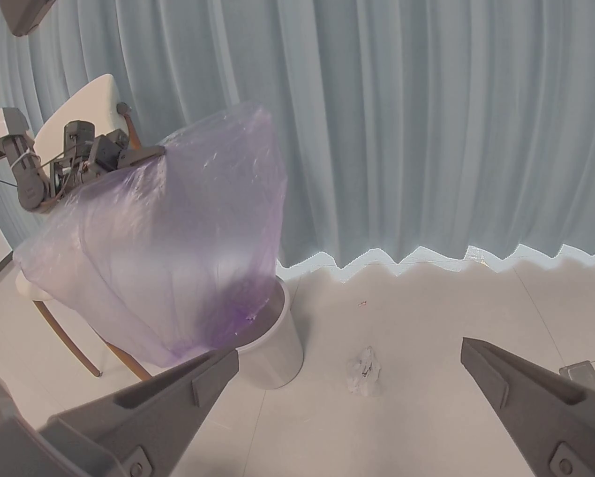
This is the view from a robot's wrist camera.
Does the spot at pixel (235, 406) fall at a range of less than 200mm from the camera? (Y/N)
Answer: N.
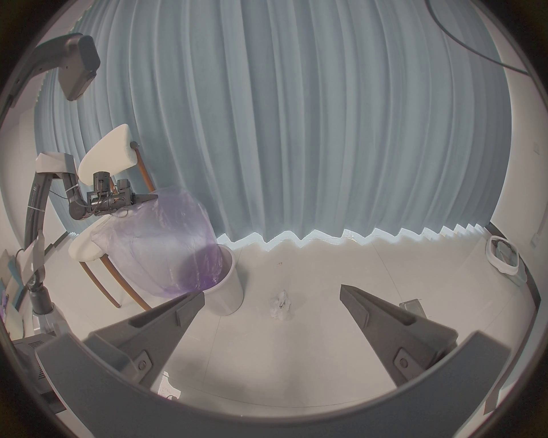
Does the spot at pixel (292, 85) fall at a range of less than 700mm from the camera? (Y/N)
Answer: Y.
